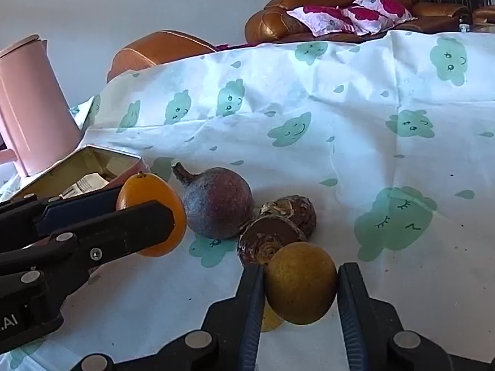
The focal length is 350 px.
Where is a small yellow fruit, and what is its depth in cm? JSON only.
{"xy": [301, 275], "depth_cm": 11.0}
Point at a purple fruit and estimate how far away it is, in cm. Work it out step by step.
Location: (216, 196)
Edge pixels: (207, 237), (215, 167)
Apparent span = √((215 - 207)² + (237 - 167)²) = 70 px
Physical span ≈ 4.5 cm
Distance = focal length · physical span / apparent span = 350 · 4.5 / 70 = 22.5 cm
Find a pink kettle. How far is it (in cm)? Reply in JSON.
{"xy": [38, 127], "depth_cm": 43.7}
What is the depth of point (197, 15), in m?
2.409
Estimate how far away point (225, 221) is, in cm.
21.3
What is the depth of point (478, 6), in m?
3.260
